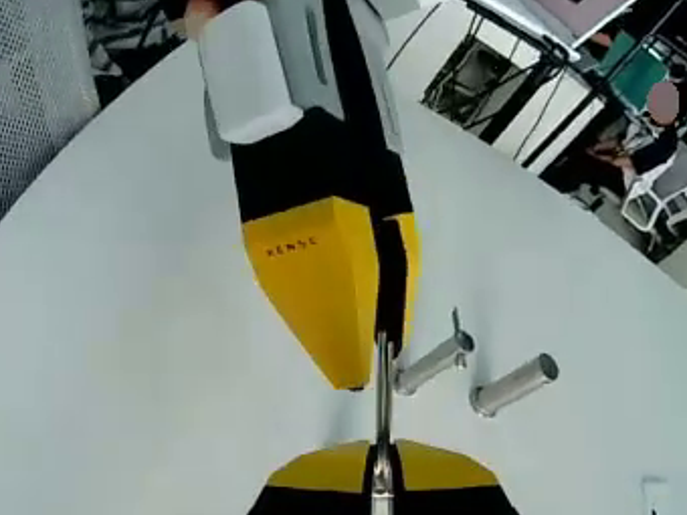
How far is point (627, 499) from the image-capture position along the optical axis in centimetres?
28.4

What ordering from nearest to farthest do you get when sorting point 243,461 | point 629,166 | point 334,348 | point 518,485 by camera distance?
point 334,348 < point 243,461 < point 518,485 < point 629,166

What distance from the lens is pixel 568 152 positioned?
2.094m

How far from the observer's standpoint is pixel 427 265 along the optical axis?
0.344 m

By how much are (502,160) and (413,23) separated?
1.600m

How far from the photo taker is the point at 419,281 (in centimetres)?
32.8

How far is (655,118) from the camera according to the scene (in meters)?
1.668

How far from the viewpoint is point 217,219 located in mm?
272

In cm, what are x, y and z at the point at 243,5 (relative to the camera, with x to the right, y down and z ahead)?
(-2.5, -6.0, 8.8)

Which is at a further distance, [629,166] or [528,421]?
[629,166]

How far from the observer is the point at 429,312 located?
1.028 ft

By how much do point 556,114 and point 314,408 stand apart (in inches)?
81.54

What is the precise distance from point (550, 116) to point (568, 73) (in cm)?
24.0

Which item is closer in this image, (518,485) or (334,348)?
(334,348)

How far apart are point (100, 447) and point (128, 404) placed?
0.088 ft

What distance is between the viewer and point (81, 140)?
254 millimetres

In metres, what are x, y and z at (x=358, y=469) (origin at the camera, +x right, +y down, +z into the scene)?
(0.003, 0.051, 0.093)
